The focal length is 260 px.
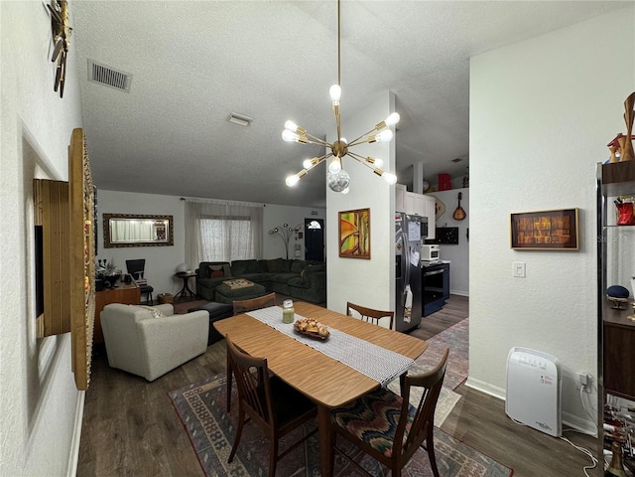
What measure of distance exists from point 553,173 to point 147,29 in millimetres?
3559

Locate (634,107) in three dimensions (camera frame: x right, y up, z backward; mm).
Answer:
(1871, 770, -1513)

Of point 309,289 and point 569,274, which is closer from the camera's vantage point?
point 569,274

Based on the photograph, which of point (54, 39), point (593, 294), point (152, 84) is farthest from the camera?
point (152, 84)

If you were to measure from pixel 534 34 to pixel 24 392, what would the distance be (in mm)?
3574

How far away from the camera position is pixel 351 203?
352 centimetres

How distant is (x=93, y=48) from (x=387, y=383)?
351 centimetres

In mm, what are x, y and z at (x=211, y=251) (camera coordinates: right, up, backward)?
(-2722, -345, -6602)

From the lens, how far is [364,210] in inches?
131

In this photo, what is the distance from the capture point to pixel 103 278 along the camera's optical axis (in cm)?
368

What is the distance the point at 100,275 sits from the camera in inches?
147

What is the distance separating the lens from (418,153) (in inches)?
193

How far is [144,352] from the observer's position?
8.23 feet

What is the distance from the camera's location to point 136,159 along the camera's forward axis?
164 inches

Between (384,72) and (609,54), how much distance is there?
1.71 m

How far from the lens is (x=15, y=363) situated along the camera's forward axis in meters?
0.61

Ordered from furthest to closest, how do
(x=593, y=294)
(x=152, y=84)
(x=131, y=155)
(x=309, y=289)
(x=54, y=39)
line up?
(x=309, y=289) → (x=131, y=155) → (x=152, y=84) → (x=593, y=294) → (x=54, y=39)

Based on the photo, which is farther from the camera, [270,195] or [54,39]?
[270,195]

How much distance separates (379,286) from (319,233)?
5.89m

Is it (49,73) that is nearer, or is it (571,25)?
(49,73)

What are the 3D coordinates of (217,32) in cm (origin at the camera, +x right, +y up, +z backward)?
(-87, 179, -223)

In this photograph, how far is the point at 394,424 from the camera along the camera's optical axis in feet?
4.58

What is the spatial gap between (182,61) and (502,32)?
2917 mm
